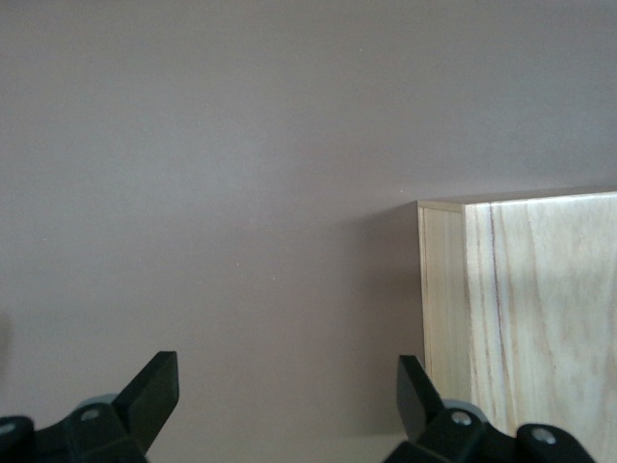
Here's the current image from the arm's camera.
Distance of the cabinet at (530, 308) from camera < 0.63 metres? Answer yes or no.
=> yes
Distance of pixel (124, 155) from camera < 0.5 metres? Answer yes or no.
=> no
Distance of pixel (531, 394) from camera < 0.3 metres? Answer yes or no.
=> no
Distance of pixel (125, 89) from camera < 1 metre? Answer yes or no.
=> yes
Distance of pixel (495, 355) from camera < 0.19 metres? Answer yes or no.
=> no
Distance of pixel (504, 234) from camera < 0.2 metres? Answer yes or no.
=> no
